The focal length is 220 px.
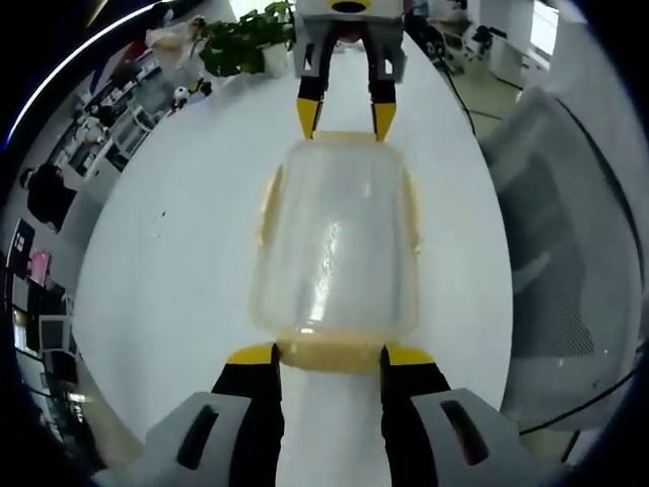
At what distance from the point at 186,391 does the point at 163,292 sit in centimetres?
16.1

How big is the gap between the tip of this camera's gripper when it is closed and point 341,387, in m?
0.116

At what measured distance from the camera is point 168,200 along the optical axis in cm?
35.9

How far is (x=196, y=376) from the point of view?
0.683 ft

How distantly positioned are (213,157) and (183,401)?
45.1 cm

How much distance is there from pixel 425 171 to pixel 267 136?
295mm

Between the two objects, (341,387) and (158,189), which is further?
(158,189)

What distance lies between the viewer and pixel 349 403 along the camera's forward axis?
7.01 inches

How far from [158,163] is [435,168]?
2.272 ft

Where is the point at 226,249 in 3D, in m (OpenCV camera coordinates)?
(-0.145, 0.006, 0.278)

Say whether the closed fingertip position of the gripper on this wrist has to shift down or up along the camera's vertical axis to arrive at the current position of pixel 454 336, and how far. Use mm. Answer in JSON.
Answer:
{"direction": "down", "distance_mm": 47}

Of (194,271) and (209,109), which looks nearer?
(194,271)

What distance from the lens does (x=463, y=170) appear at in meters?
0.268

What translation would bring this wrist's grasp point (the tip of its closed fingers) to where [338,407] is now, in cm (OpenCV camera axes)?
(1.1, 11.8, 5.3)

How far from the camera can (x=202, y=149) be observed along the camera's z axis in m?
0.408

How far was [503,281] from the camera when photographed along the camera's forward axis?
0.645ft

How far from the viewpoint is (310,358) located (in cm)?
11.5

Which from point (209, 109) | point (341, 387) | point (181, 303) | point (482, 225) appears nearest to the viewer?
point (341, 387)

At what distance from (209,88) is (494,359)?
1107 mm

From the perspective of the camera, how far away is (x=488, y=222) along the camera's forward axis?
23.0 centimetres

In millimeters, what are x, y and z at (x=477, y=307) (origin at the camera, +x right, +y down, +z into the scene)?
(165, 71, 194)

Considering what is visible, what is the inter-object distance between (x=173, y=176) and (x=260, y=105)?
0.276m

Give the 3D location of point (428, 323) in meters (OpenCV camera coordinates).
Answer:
(0.103, 0.082, 0.200)

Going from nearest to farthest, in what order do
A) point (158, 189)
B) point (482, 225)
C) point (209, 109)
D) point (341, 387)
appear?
1. point (341, 387)
2. point (482, 225)
3. point (158, 189)
4. point (209, 109)

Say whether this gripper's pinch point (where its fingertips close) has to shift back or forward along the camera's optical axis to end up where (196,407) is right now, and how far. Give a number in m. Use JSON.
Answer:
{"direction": "back", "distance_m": 0.079}

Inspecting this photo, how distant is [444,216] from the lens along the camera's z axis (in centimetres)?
24.4

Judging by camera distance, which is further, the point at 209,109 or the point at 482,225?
the point at 209,109
